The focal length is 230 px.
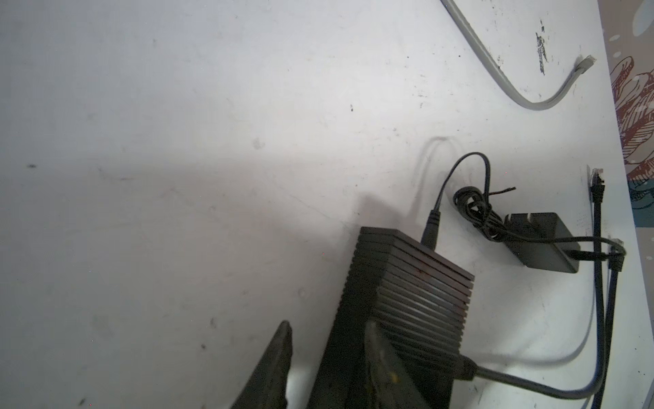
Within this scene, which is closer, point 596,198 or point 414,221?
point 414,221

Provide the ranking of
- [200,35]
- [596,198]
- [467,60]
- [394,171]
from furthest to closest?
[596,198], [467,60], [394,171], [200,35]

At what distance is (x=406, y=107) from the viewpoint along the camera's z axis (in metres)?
0.156

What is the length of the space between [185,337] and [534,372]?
0.939 ft

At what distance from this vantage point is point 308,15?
0.127m

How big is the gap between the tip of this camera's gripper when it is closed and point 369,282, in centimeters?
3.0

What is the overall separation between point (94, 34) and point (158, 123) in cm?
3.5

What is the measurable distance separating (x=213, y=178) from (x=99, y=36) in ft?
0.200

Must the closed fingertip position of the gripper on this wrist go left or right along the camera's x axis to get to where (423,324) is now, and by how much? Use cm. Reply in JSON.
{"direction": "right", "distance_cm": 4.9}

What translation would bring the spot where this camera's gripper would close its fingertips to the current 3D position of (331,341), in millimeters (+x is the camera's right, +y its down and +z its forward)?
(4, 15, 19)

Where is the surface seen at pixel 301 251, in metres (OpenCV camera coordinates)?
(-0.012, 0.024, 0.114)

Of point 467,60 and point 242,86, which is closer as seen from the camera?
point 242,86

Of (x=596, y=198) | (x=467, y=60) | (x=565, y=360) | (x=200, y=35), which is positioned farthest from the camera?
(x=596, y=198)

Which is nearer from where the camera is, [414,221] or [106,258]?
[106,258]

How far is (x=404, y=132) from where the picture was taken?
0.152 m

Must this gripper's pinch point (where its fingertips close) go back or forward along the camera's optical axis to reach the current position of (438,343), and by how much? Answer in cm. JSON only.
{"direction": "forward", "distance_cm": 2.2}

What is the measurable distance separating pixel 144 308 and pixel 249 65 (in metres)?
0.104

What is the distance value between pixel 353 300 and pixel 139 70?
0.128m

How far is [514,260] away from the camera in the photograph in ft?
0.677

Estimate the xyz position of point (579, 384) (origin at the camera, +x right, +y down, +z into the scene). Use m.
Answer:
(0.274, 0.186, 0.247)

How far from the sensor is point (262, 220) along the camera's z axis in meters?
0.106

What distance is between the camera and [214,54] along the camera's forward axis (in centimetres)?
10.2

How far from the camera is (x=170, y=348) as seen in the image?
8.7cm

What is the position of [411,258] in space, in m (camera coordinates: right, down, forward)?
(0.042, 0.027, 0.112)

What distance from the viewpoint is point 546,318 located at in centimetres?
22.5

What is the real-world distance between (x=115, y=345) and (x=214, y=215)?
51 millimetres

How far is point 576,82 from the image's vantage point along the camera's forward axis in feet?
1.070
